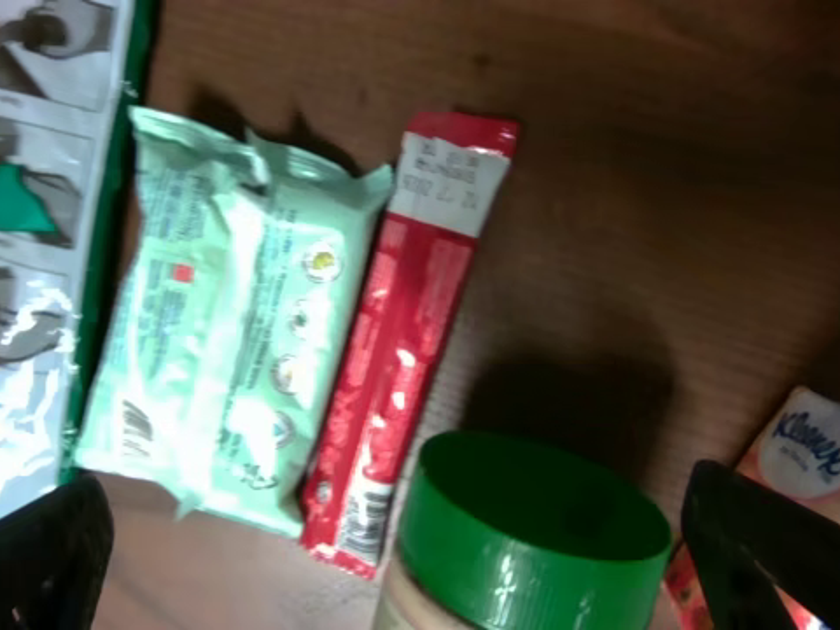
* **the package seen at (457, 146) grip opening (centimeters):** 2.7
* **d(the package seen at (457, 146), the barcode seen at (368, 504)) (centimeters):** 11.6
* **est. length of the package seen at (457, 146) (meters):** 0.153
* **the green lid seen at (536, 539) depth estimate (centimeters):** 12.0
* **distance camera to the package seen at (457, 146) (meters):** 0.167
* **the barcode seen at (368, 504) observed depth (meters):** 0.185
